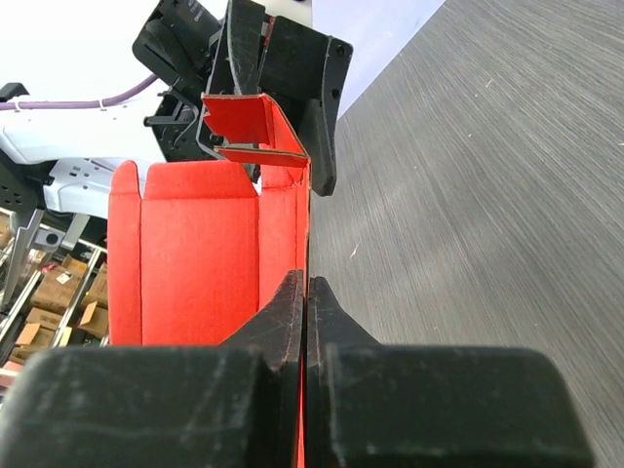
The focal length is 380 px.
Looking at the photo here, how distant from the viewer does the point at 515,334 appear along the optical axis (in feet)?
0.911

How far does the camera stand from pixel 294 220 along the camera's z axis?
8.38 inches

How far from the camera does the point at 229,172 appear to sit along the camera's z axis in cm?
22.0

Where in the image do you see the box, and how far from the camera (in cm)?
(196, 253), 22.6 cm

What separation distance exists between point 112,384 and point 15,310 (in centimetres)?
444.9

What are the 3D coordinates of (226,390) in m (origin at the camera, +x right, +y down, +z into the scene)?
(-0.007, 0.013, 0.033)

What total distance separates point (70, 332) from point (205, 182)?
4101 millimetres

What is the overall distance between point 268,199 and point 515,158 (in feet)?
0.827

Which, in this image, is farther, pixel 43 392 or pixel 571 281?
pixel 571 281

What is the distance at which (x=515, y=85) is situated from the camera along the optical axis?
15.17 inches

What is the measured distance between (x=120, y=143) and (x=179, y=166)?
0.711 ft

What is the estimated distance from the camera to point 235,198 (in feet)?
0.727

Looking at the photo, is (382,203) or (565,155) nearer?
(565,155)

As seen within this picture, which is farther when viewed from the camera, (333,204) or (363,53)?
(363,53)

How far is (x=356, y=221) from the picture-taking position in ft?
1.674

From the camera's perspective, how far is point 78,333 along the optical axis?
11.708 feet

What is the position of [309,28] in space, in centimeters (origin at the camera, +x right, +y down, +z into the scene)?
(-0.3, -14.3, 26.5)

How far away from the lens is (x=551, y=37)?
14.76 inches
